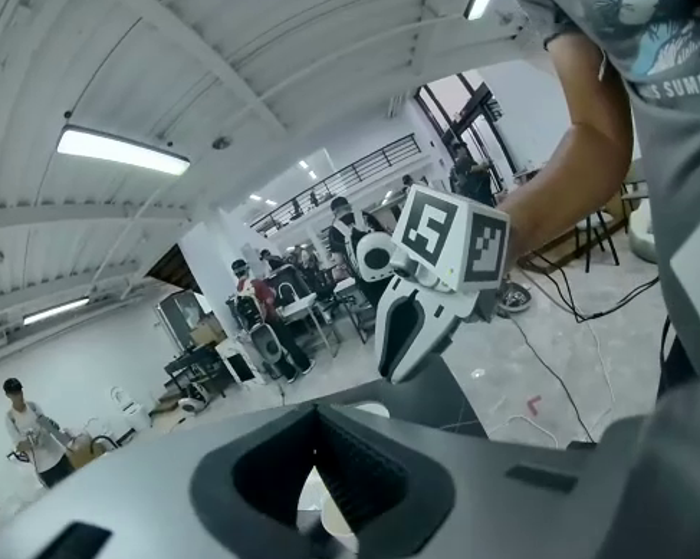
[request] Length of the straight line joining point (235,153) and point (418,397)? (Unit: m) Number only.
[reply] 3.071
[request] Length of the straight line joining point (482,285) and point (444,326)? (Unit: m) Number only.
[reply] 0.049
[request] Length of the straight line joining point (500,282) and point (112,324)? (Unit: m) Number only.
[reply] 5.820
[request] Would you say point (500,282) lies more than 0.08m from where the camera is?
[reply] yes
